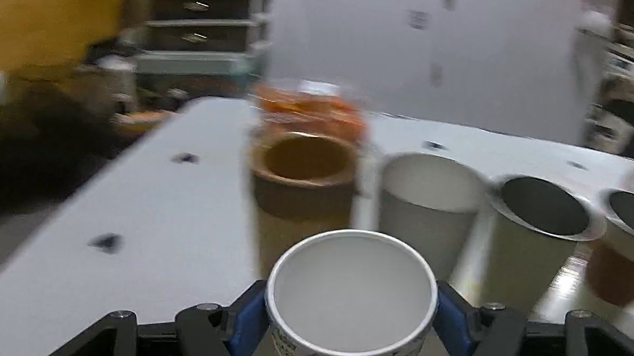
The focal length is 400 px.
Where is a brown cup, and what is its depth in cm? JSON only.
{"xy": [300, 159], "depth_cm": 26.8}
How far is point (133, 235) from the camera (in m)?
0.341
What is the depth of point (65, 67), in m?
0.891
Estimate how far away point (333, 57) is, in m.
1.234
